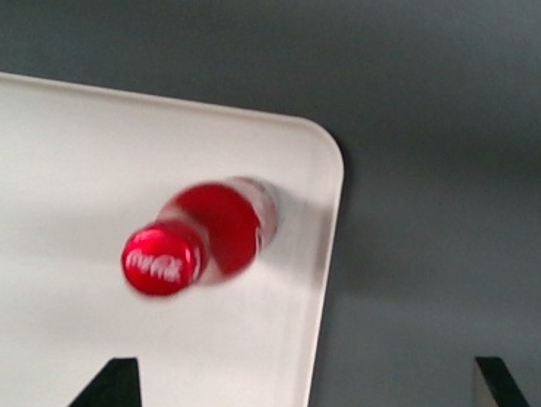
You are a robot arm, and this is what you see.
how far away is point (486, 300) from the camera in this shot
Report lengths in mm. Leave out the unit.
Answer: 374
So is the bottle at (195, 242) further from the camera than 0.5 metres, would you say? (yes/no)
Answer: No.
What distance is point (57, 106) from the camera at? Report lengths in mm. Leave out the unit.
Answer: 388
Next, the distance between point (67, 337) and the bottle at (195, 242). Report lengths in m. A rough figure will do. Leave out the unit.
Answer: 0.22
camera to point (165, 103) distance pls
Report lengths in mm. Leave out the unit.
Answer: 381
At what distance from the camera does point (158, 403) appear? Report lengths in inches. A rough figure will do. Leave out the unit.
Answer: 16
